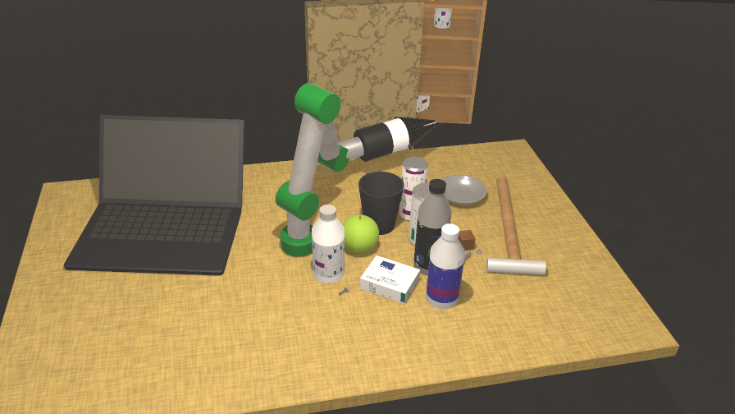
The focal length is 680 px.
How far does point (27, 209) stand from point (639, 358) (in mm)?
2300

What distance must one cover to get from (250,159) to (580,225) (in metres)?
1.786

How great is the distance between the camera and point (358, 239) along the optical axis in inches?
51.71

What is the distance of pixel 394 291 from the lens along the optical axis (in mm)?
1239

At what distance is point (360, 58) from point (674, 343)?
1.748 m

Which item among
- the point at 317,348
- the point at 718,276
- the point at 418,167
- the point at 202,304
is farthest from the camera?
the point at 718,276

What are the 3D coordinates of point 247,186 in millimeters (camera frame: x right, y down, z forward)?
(-271, -47, 1535)

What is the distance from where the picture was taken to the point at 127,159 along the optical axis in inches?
56.95

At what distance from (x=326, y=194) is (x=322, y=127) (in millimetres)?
303

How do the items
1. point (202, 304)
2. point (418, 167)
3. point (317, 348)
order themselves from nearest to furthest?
point (317, 348) < point (202, 304) < point (418, 167)

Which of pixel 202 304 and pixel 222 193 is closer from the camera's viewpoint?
pixel 202 304

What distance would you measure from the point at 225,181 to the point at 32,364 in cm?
51.7

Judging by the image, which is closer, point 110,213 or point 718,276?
point 110,213

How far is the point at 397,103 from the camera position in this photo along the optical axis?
2.781m

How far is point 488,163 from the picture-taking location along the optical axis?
1.632m

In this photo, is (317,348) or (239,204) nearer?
(317,348)

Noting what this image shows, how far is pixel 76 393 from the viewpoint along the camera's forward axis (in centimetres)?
107.2

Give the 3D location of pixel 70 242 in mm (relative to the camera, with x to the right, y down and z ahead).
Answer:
(-595, 71, 1363)

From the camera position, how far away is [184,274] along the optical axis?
51.02 inches

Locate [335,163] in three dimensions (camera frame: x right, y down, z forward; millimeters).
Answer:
(-70, -93, 1477)

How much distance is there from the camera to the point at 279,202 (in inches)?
51.06

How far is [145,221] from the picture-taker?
4.603ft

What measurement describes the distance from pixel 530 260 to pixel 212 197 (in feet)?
2.200
